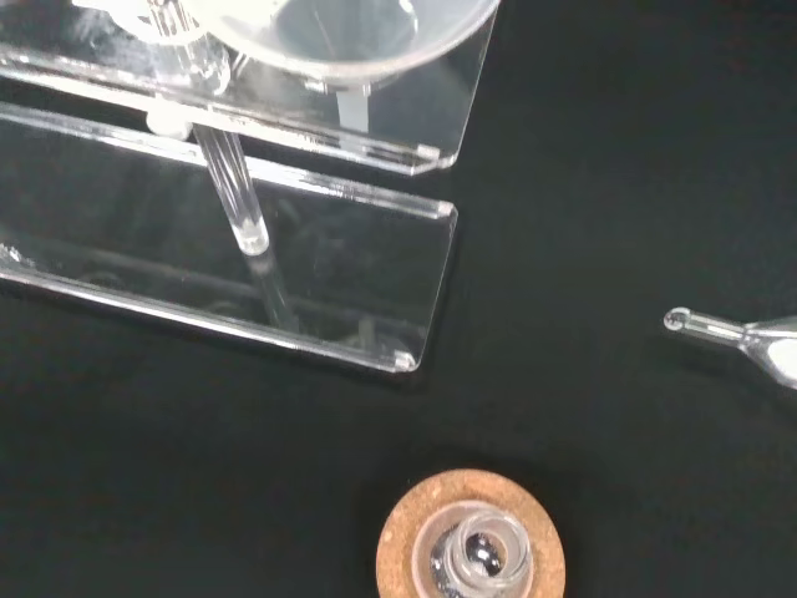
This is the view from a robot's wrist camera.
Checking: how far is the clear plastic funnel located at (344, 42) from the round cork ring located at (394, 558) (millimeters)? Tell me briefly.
Roughly 210 mm.

